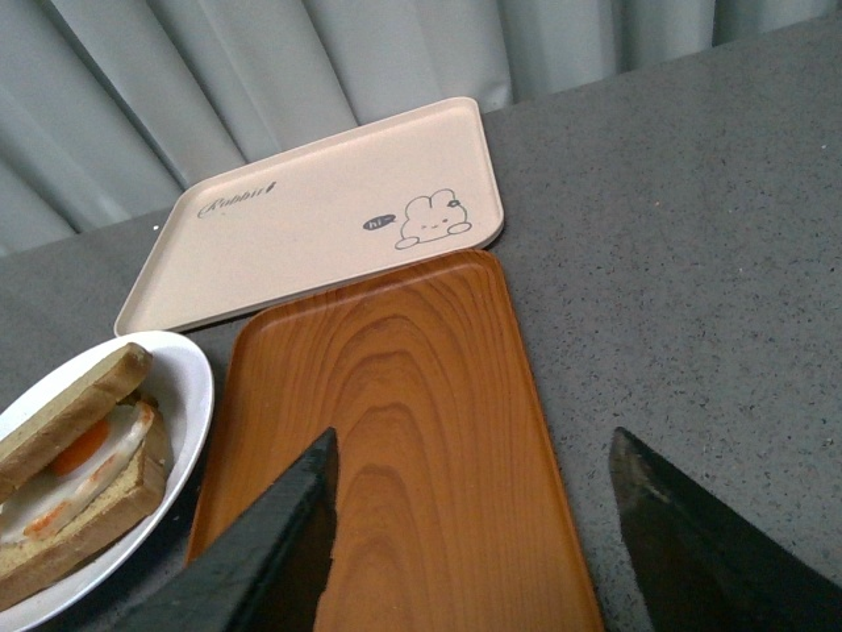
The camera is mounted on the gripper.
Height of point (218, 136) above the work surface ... 6.0cm
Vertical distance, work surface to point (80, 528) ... 4.6cm
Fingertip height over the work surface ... 18.4cm
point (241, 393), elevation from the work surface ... 0.0cm
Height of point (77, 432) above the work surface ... 6.2cm
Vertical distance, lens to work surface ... 27.1cm
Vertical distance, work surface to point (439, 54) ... 6.7cm
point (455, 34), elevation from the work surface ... 8.1cm
